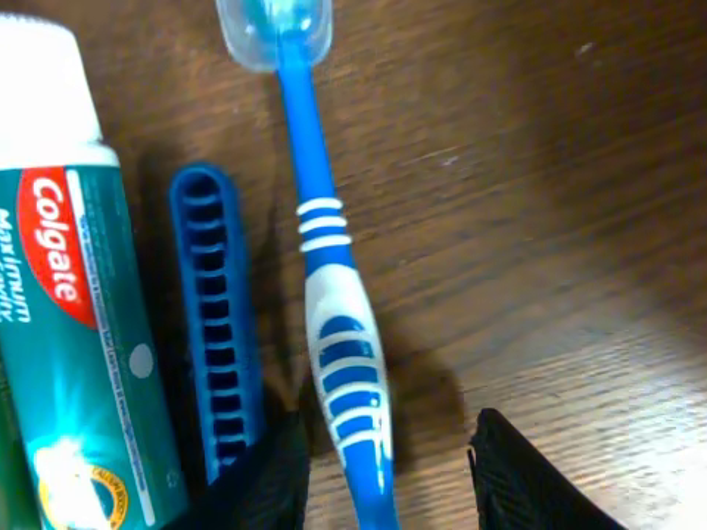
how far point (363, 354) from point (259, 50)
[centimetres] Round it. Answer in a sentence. The straight-line distance between point (363, 354) and point (259, 50) is 6 centimeters.
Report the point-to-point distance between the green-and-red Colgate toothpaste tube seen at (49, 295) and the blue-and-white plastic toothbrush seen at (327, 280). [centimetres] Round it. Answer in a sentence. A straight line from the green-and-red Colgate toothpaste tube seen at (49, 295) to the blue-and-white plastic toothbrush seen at (327, 280) would be 4 centimeters long.
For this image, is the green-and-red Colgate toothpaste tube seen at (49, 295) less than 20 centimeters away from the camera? yes
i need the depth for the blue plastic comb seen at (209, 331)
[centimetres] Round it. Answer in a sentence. The blue plastic comb seen at (209, 331) appears at a camera distance of 9 centimeters.
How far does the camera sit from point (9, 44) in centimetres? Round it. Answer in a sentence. Point (9, 44) appears at a camera distance of 8 centimeters.
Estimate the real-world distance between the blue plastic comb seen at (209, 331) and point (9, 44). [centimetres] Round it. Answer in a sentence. Measured point to point, the blue plastic comb seen at (209, 331) and point (9, 44) are 6 centimeters apart.
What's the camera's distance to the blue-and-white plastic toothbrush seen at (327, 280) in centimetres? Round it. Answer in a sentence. The depth of the blue-and-white plastic toothbrush seen at (327, 280) is 9 centimeters.
